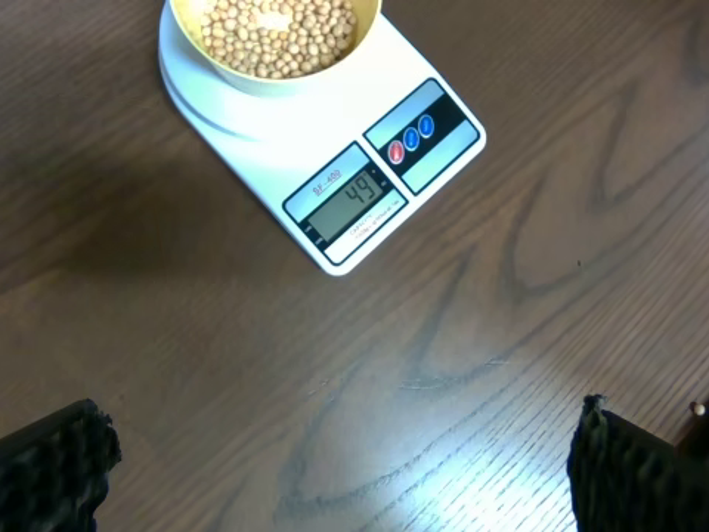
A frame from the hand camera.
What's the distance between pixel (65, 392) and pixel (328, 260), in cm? 18.8 cm
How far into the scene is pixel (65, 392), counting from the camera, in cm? 30.1 cm
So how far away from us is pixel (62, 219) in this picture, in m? 0.317 m
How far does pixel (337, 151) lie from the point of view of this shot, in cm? 32.1 cm
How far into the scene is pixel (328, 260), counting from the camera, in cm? 31.6 cm
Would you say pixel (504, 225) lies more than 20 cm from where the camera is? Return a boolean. True
